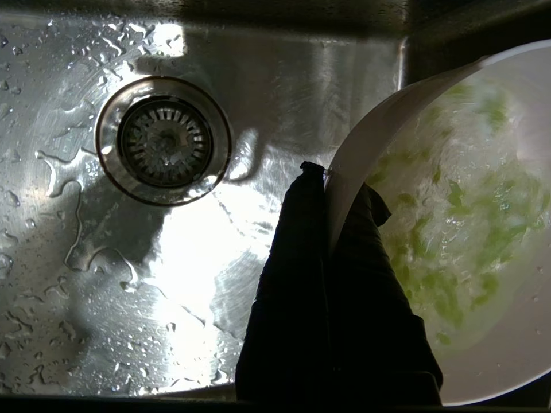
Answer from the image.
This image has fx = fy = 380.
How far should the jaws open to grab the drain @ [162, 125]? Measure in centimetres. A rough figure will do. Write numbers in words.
eleven centimetres

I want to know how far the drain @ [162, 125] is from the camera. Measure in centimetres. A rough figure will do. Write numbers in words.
thirty-three centimetres

